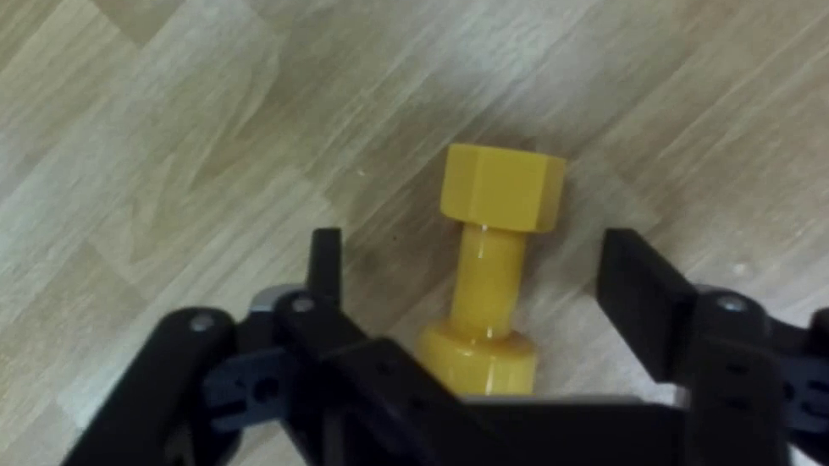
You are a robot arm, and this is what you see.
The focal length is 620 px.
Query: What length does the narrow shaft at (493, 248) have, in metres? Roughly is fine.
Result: Approximately 0.03m
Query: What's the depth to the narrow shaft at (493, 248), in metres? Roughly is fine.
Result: Approximately 0.15m
